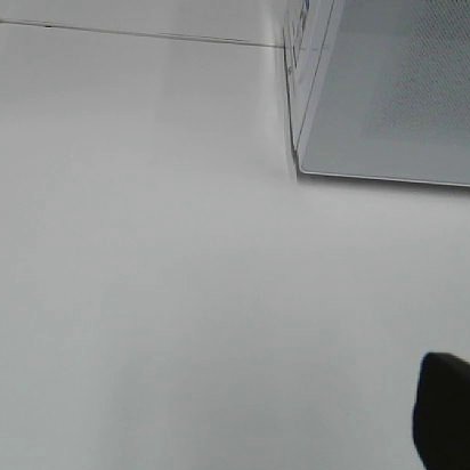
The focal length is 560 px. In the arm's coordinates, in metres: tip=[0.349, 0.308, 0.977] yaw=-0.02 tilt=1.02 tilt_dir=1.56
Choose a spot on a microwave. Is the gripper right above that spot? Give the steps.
Microwave: at (432, 92)
Where the gripper would land: below the image
Error right in the image ≈ 0.192 m
Error up in the image ≈ 0.320 m
Image right, in the arm's axes = (cos(yaw), sin(yaw)) = (cos(-0.02), sin(-0.02)) = (1.000, -0.020)
Image up, in the arm's axes = (-sin(yaw), cos(yaw)) = (0.020, 1.000)
Move = error right · image right + error up · image up = 0.192 · (1.000, -0.020) + 0.320 · (0.020, 1.000) = (0.198, 0.316) m
New position = tip + move = (0.349, 0.308) + (0.198, 0.316) = (0.547, 0.624) m
Length of the move = √(0.198² + 0.316²) = 0.373 m
Lined up (within 0.02 m)? 0.373 ≥ 0.02, so no
